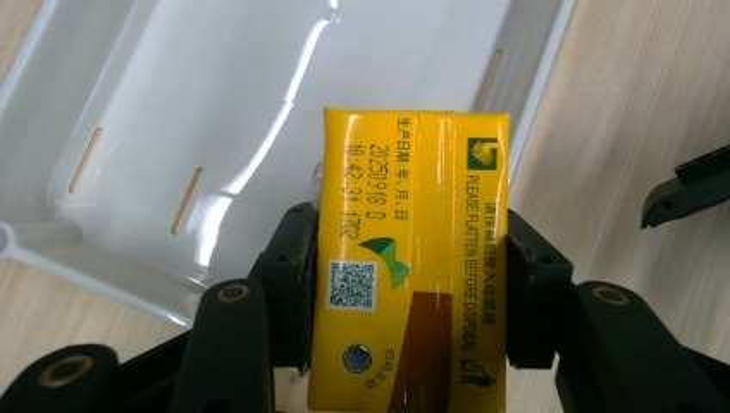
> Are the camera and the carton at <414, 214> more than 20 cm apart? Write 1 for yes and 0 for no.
0
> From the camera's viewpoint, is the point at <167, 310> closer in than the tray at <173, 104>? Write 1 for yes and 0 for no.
1
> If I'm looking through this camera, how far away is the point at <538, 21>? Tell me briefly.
About 18 cm from the camera.
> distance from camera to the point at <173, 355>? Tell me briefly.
Looks like 7 cm.
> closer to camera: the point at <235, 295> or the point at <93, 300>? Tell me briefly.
The nearer one is the point at <235, 295>.
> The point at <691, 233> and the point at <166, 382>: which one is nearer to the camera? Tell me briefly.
The point at <166, 382> is in front.
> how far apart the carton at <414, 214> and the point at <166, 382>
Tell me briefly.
Straight line: 6 cm.
